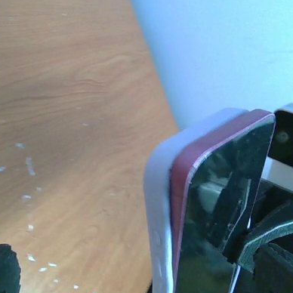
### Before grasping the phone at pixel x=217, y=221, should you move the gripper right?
Yep.

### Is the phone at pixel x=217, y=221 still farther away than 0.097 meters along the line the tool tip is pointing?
Nope.

